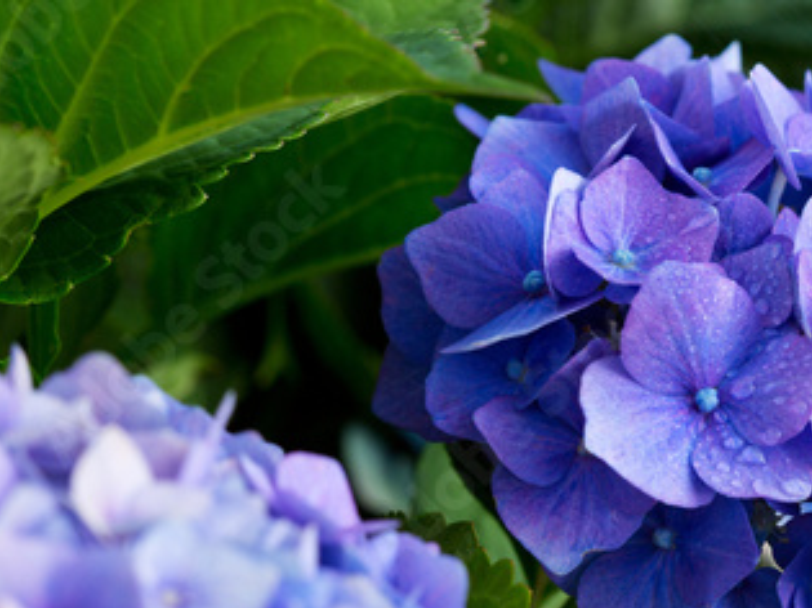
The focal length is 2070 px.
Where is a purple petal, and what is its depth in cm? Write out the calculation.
Position in the image: (522, 320)
Endpoints: (444, 351), (596, 294)
Size in the image = √((596 - 444)² + (351 - 294)²) = 162 px
Actual size ≈ 2.9 cm
Distance = focal length · actual size / size in the image = 2070 · 2.9 / 162 = 37.1 cm
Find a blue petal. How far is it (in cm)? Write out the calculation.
Position in the image: (643, 434)
Endpoints: (589, 369), (702, 503)
Size in the image = √((702 - 589)² + (503 - 369)²) = 175 px
Actual size ≈ 3.1 cm
Distance = focal length · actual size / size in the image = 2070 · 3.1 / 175 = 36.7 cm
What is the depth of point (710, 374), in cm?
37.2
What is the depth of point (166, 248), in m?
0.487
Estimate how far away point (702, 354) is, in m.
0.368
